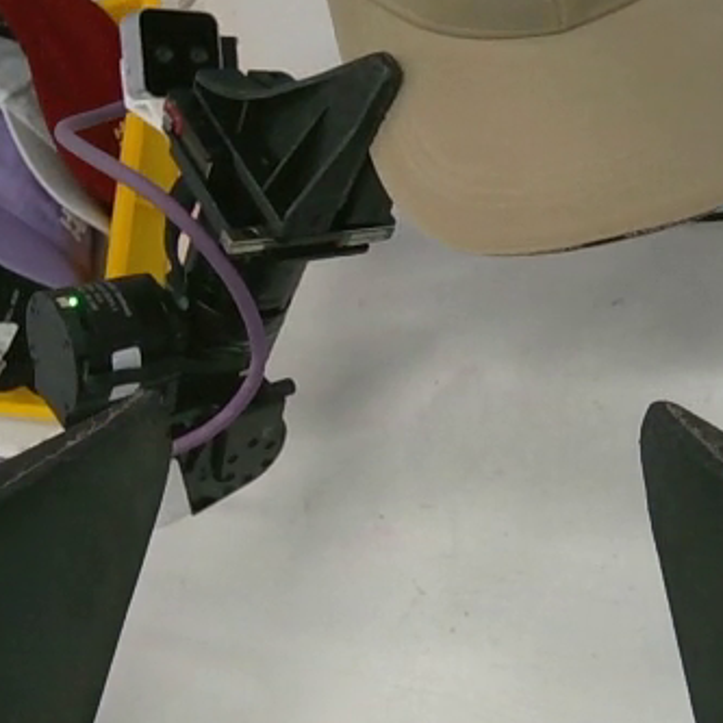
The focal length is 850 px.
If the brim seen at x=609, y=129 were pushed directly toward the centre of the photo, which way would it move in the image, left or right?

Left

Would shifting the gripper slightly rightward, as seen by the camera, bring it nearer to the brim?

Yes

